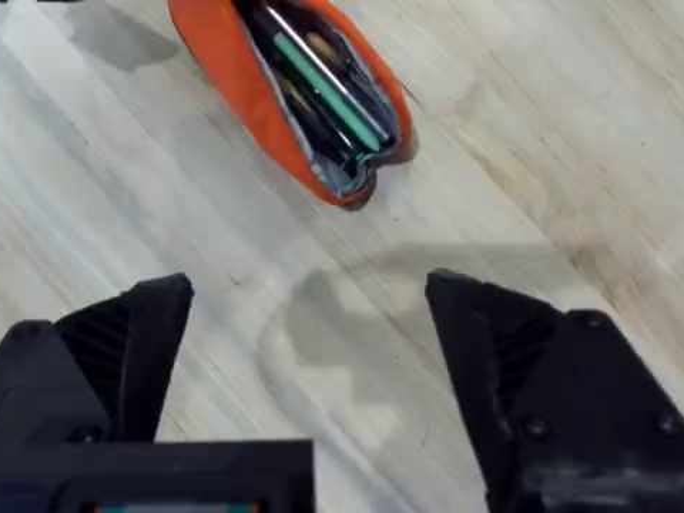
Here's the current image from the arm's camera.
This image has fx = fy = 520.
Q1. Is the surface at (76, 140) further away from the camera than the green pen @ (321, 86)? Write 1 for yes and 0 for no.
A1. 1

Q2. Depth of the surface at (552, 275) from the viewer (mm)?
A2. 416 millimetres

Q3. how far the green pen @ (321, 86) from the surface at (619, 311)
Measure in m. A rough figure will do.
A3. 0.28 metres

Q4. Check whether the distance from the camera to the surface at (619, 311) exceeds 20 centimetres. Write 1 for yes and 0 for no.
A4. 1

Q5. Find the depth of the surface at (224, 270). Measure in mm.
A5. 438 millimetres

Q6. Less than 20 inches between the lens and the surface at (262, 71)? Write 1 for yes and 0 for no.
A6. 1

